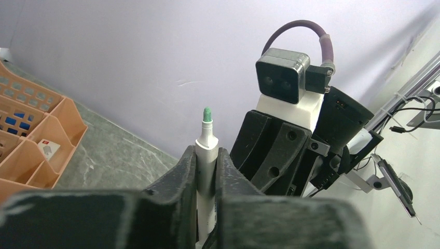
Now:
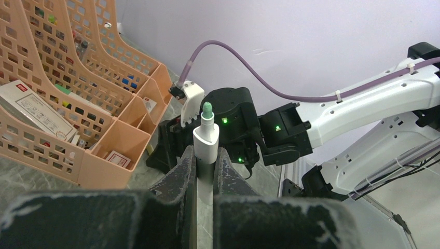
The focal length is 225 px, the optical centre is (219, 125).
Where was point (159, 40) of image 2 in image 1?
[64, 70]
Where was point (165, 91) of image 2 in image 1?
[72, 130]
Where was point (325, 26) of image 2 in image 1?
[241, 59]
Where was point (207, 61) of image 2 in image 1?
[126, 94]
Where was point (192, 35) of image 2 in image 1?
[107, 66]
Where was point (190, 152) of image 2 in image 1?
on the gripper
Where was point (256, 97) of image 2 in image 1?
[182, 129]
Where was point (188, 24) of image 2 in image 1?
[100, 54]
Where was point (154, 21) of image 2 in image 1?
[57, 48]
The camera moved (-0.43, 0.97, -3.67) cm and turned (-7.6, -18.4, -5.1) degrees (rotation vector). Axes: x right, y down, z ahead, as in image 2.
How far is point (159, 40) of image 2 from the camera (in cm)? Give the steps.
Same point in image 1: (64, 70)
Lens distortion: small
With the camera's turn undone = (64, 70) rotated by (7.6, 18.4, 5.1) degrees = (156, 38)
Parallax in x = 156 - 159 = -3 px, too small to triangulate
Estimated depth ≈ 76.3 cm
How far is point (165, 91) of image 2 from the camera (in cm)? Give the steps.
Same point in image 1: (72, 130)
Lens distortion: small
With the camera's turn undone = (72, 130) rotated by (7.6, 18.4, 5.1) degrees = (160, 93)
Parallax in x = 160 - 165 = -5 px, too small to triangulate
Estimated depth ≈ 59.8 cm
